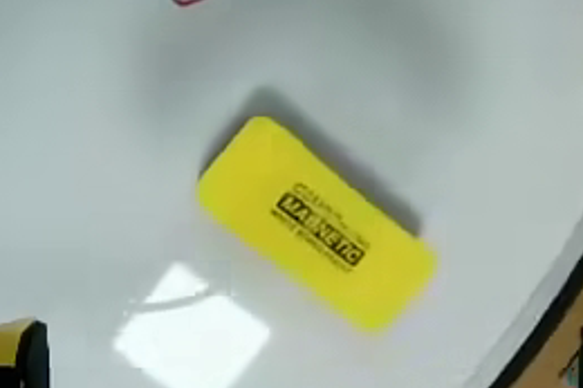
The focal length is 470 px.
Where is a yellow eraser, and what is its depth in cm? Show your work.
Location: (265, 189)
Edges: (281, 268), (348, 187)
Size in the image = √((348 - 281)² + (268 - 187)²) = 105 px
Real size ≈ 4.6 cm
Depth = focal length · real size / size in the image = 470 · 4.6 / 105 = 20.6 cm
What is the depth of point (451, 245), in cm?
23.9
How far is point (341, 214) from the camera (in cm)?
20.2
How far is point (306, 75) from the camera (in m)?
0.228
